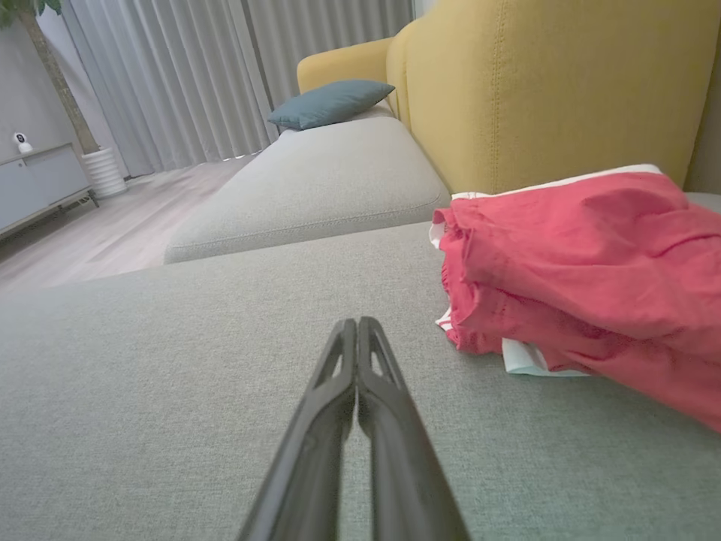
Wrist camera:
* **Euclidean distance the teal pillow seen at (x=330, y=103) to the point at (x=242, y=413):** 1.65 meters.
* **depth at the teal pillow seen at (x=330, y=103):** 1.66 meters.
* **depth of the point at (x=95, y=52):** 3.41 meters.
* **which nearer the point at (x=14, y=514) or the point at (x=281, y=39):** The point at (x=14, y=514).
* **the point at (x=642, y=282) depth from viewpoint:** 0.17 meters.
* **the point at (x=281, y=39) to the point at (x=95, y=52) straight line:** 1.74 meters.
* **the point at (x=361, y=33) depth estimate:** 3.36 meters.
